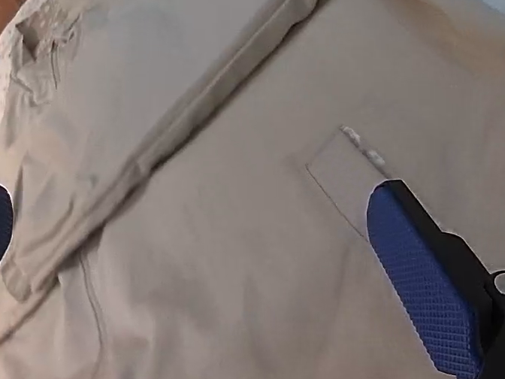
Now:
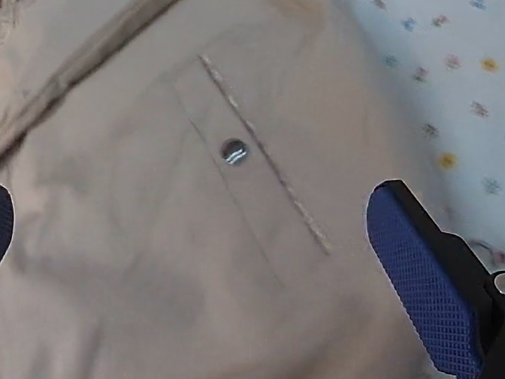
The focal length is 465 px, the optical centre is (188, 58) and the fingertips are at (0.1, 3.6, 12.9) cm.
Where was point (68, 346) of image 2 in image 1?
out of view
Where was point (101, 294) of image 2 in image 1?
out of view
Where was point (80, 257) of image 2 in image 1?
out of view
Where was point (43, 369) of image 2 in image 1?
out of view
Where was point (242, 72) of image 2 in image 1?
[414, 152]
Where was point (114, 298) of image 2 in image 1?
out of view
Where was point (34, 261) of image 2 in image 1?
out of view
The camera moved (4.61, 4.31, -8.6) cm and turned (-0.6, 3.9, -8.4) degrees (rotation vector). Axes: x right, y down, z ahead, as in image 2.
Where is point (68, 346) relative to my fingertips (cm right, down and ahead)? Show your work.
In image 1: out of view, so can't triangulate
Depth by eye: about 22.9 cm
Right of the camera: about -7.1 cm
Down from the camera: about 16.9 cm
From the fingertips = (right, down, depth) - fingertips = (-7.1, 16.9, 22.9) - (0.1, 3.6, 12.9) = (-7.2, 13.3, 10.0) cm
If I closed now, would that point be between the fingertips? no
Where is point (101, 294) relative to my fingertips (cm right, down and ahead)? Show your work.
In image 1: out of view, so can't triangulate
Depth by eye: about 24.2 cm
Right of the camera: about -5.1 cm
Down from the camera: about 13.7 cm
From the fingertips = (right, down, depth) - fingertips = (-5.1, 13.7, 24.2) - (0.1, 3.6, 12.9) = (-5.2, 10.1, 11.3) cm
If I closed now, would that point be between the fingertips? no
